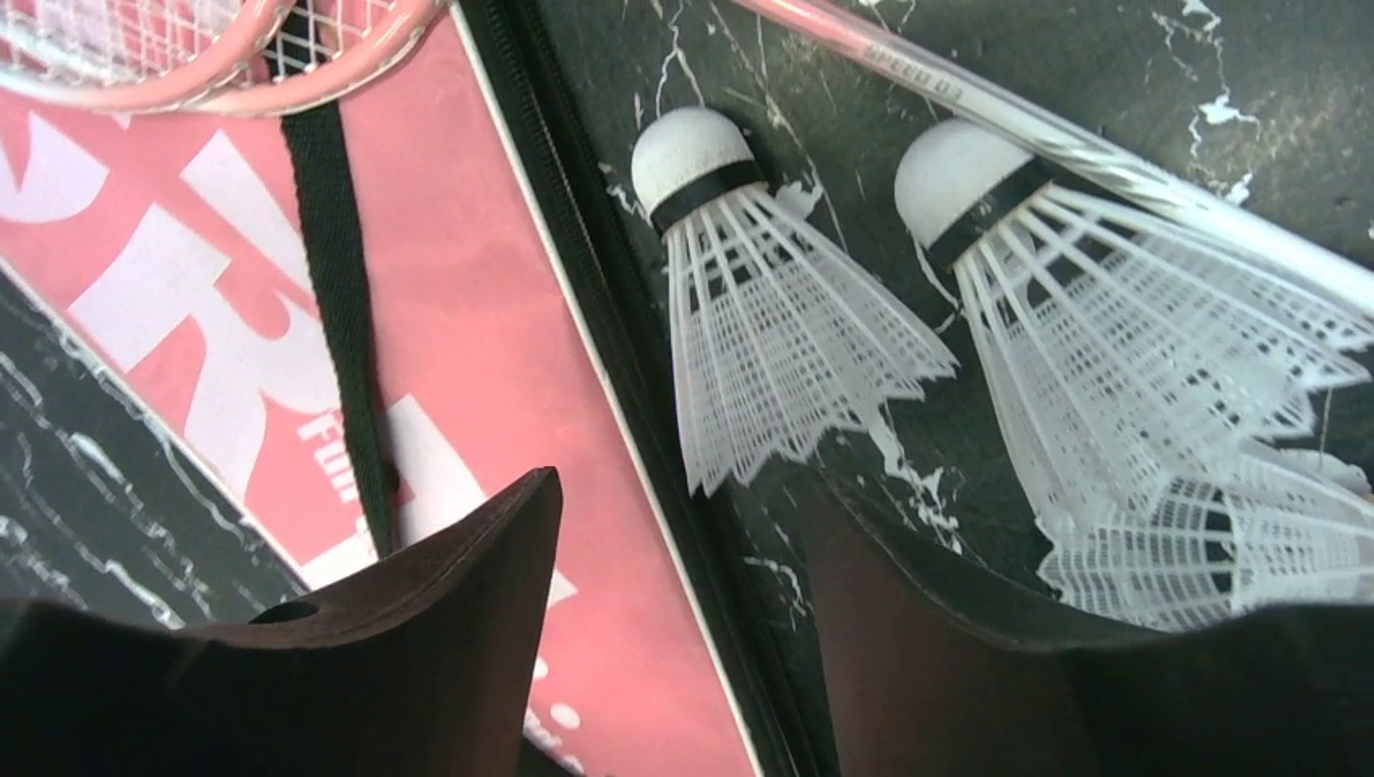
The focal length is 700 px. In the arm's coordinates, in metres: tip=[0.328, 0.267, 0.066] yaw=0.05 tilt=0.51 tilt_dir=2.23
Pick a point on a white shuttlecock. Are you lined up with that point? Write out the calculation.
White shuttlecock: pixel (804, 347)
Going straight down, the gripper lands at: (737, 393)
Error right in the picture ~ 0.017 m
Error up in the picture ~ 0.016 m
Picture right, in the arm's axes = (cos(yaw), sin(yaw)) = (cos(0.05), sin(0.05)) = (0.999, 0.050)
Picture up, in the arm's axes = (-sin(yaw), cos(yaw)) = (-0.050, 0.999)
Move = error right * picture right + error up * picture up = 0.017 * (0.999, 0.050) + 0.016 * (-0.050, 0.999) = (0.016, 0.017) m
New position = tip + move = (0.328, 0.267) + (0.016, 0.017) = (0.344, 0.284) m
Distance to move = sqrt(0.016**2 + 0.017**2) = 0.023 m
Lined up (within 0.02 m)? 0.023 >= 0.02, so no
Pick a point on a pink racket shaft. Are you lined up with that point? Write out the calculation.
Pink racket shaft: pixel (851, 36)
Going straight down, the gripper lands at: (737, 393)
Error right in the picture ~ 0.023 m
Error up in the picture ~ 0.087 m
Picture right, in the arm's axes = (cos(yaw), sin(yaw)) = (cos(0.05), sin(0.05)) = (0.999, 0.050)
Picture up, in the arm's axes = (-sin(yaw), cos(yaw)) = (-0.050, 0.999)
Move = error right * picture right + error up * picture up = 0.023 * (0.999, 0.050) + 0.087 * (-0.050, 0.999) = (0.019, 0.088) m
New position = tip + move = (0.328, 0.267) + (0.019, 0.088) = (0.347, 0.355) m
Distance to move = sqrt(0.019**2 + 0.088**2) = 0.090 m
Lined up (within 0.02 m)? 0.090 >= 0.02, so no
